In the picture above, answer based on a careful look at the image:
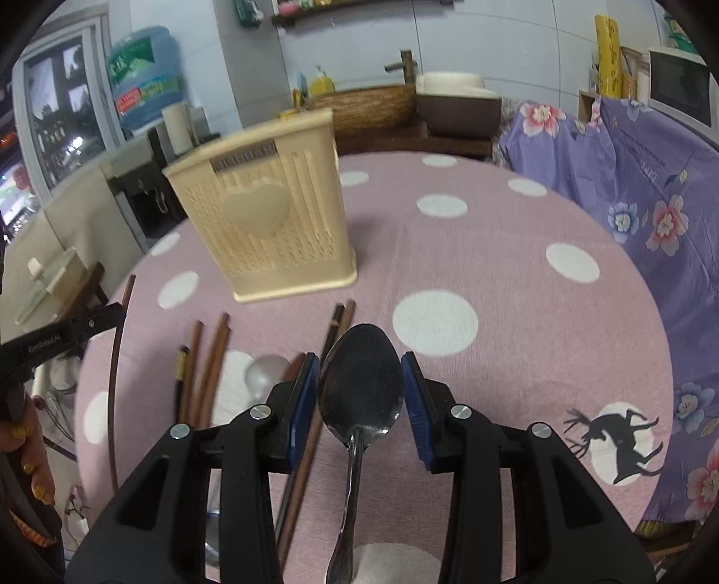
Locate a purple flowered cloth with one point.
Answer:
(629, 180)

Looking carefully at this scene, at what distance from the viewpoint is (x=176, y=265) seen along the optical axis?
36.1cm

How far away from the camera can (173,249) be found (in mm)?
407

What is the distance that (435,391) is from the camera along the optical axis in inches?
3.55

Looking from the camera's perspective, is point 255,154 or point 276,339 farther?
point 276,339

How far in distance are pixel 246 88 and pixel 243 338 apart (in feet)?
3.196

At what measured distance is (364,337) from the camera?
4.44 inches

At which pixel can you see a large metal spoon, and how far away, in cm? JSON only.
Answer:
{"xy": [361, 382], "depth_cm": 10.2}

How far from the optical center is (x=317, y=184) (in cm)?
19.4

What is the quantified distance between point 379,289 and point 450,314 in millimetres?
69

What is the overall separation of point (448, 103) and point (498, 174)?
0.897ft

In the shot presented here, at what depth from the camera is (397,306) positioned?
23.7 centimetres

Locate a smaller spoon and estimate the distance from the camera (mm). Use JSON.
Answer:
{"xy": [265, 375], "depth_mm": 202}

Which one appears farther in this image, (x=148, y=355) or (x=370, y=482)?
(x=148, y=355)

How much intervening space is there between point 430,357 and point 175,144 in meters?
0.920

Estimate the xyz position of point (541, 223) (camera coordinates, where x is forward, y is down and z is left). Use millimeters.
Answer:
(299, -87, -238)

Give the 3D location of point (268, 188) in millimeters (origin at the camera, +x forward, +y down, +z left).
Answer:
(190, -76, 69)

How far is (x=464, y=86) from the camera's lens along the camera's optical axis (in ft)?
1.625

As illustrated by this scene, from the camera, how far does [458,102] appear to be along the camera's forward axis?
52.4 cm

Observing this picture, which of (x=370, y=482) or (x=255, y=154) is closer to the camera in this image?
(x=370, y=482)
